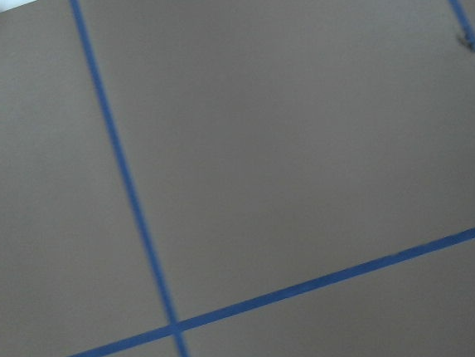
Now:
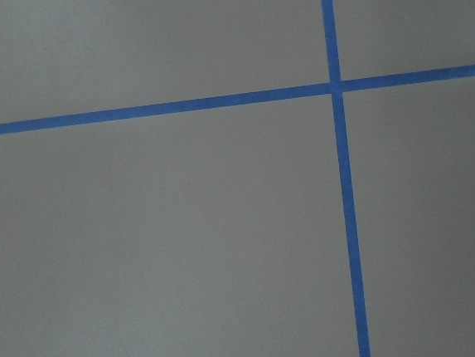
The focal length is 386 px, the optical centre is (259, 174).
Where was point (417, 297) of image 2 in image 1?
out of view
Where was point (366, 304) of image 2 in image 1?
out of view
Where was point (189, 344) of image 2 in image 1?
out of view
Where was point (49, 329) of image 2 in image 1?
out of view
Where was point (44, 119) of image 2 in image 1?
out of view
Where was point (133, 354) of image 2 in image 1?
out of view
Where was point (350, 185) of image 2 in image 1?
out of view
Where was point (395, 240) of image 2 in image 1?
out of view
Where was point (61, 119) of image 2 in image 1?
out of view
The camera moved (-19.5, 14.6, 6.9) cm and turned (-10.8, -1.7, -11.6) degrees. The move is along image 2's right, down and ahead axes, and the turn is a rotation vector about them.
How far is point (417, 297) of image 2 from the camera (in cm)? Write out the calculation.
Match in image 1: out of view, so can't triangulate
Depth by eye ≈ 34.2 cm
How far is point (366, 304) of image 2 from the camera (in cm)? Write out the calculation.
Match in image 1: out of view, so can't triangulate
Depth by eye ≈ 34.6 cm
